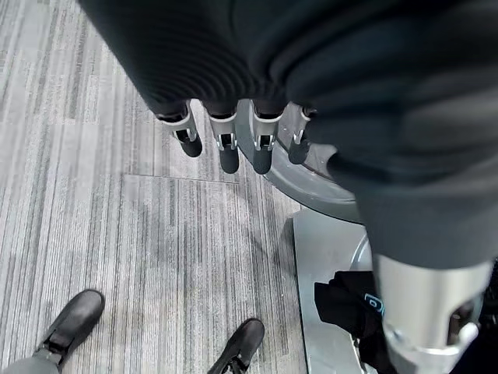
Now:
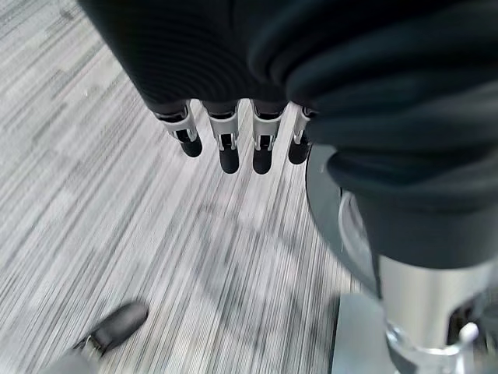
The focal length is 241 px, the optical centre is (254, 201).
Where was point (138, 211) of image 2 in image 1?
[47, 199]
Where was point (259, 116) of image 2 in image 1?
on the gripper
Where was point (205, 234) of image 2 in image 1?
[138, 198]
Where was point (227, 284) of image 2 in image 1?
[181, 241]
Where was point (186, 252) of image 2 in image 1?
[123, 226]
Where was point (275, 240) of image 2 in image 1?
[217, 184]
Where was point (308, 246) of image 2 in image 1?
[252, 181]
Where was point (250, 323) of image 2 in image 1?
[215, 270]
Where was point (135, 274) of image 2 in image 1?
[73, 265]
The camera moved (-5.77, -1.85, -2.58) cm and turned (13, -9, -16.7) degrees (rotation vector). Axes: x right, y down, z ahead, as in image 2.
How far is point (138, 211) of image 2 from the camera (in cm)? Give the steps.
Same point in image 1: (47, 199)
Lens distortion: small
Corrected for the turn = (47, 199) rotated by (-13, 9, 16.7) degrees = (106, 203)
Disparity in x = 106 - 138 = -32 px
Pixels from centre = 106 - 254 = -148 px
Depth = (focal length * move right - pixels from centre * move ahead) / disparity = (241 * (-5.77) - (-148) * (-2.58)) / (-32) = (-1390.57 - 381.84) / (-32) = -1772.41 / (-32) = 55.4 cm
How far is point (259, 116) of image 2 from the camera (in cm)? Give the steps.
Same point in image 1: it moves with the camera, so can't triangulate
Estimated depth ~ 11.4 cm
